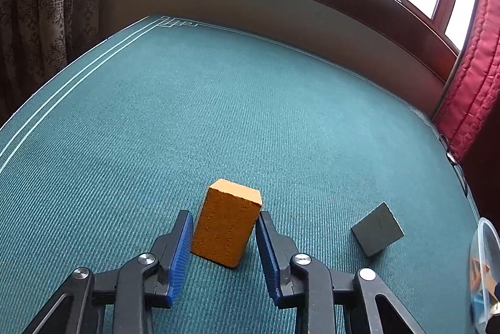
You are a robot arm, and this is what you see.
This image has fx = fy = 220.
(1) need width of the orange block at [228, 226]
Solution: 2.9 centimeters.
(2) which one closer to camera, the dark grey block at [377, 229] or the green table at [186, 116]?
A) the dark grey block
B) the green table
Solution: A)
